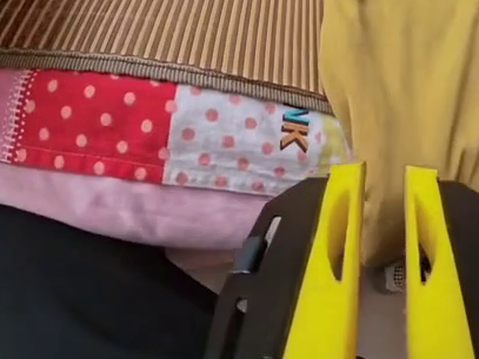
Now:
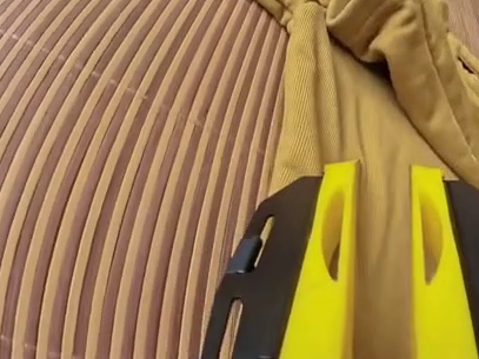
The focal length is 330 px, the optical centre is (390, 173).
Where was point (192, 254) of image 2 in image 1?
[309, 33]
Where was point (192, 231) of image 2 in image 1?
[307, 25]
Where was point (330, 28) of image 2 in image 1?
out of view
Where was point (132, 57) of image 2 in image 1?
out of view
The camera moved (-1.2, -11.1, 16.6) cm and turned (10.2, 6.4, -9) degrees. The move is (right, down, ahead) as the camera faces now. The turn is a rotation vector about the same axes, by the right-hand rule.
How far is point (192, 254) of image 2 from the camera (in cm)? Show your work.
Same point in image 1: (309, 33)
Lens distortion: too large to triangulate
Depth ≈ 10.4 cm
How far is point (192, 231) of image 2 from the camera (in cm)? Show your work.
Same point in image 1: (307, 25)
Lens distortion: too large to triangulate
Depth ≈ 10.6 cm
